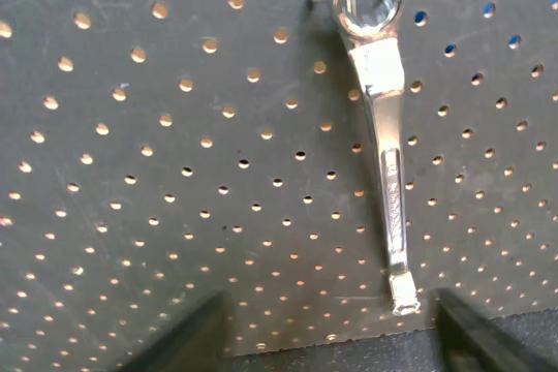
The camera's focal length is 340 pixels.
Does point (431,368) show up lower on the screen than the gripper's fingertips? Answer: Yes.
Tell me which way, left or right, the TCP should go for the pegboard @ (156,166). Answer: Left.
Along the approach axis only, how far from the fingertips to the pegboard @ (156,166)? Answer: Around 6 centimeters to go.
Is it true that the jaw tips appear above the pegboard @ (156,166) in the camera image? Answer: No.
